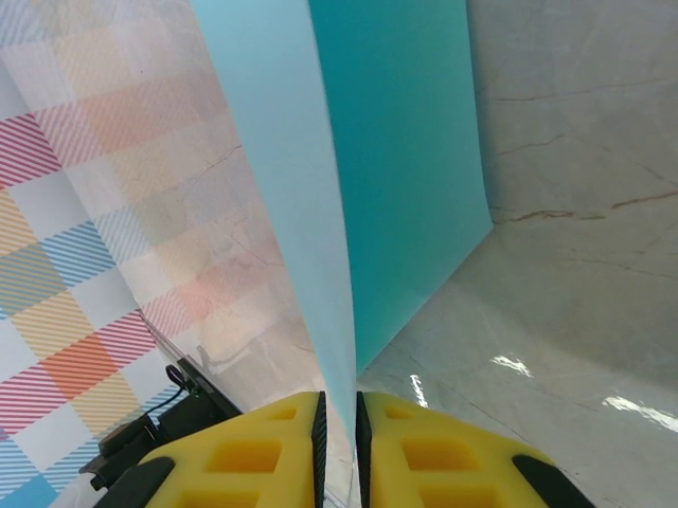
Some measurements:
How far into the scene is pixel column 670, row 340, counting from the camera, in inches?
Roughly 2.9 inches

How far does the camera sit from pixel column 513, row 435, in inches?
Roughly 4.7 inches

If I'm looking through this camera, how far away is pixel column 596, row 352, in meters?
Roughly 0.086 meters

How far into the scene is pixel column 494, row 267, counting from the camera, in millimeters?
Roughly 96 millimeters

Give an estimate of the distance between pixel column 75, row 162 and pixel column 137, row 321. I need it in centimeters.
Roughly 34.4 centimeters

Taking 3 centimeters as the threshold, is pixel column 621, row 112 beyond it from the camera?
Yes

